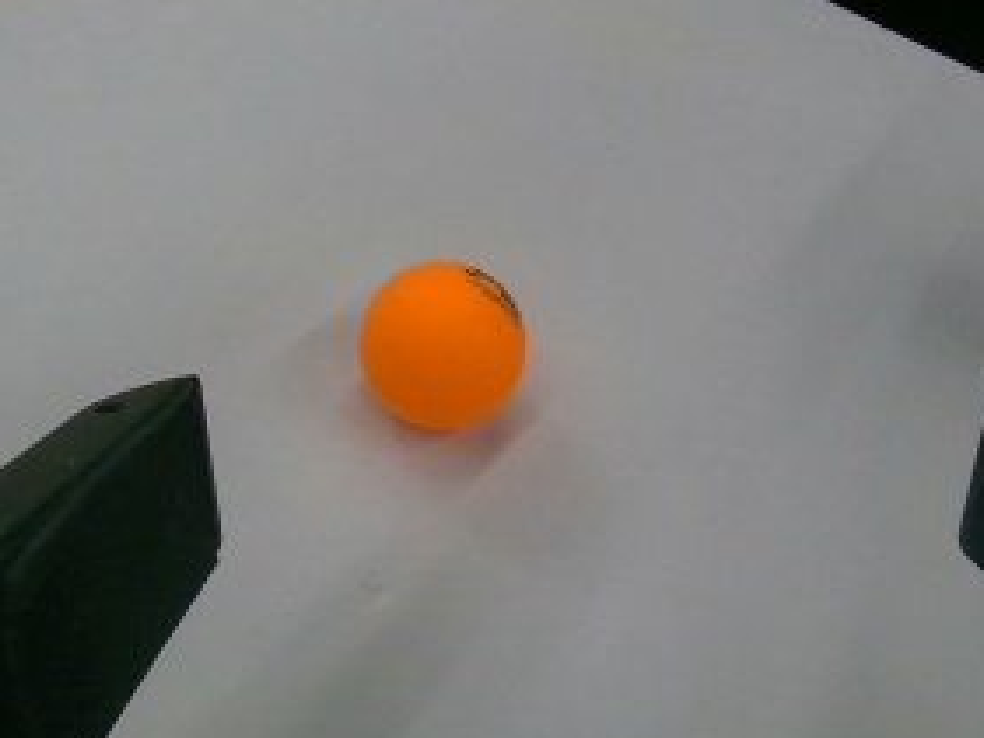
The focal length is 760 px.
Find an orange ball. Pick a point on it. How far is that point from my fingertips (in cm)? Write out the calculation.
Where the fingertips would meet: at (575, 405), depth ≈ 11.2 cm
Orange ball: at (442, 341), depth ≈ 17.0 cm
Forward = object depth - fingertip depth = 17.0 - 11.2 = 5.8 cm
Right of the fingertips ≈ -2.4 cm
Down from the fingertips ≈ -1.3 cm
Distance = sqrt(forward^2 + right^2 + down^2) = sqrt(5.8^2 + (-2.4)^2 + (-1.3)^2) = 6.4 cm
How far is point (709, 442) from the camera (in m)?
0.209
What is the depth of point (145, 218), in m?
0.218
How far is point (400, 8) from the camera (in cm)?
31.4
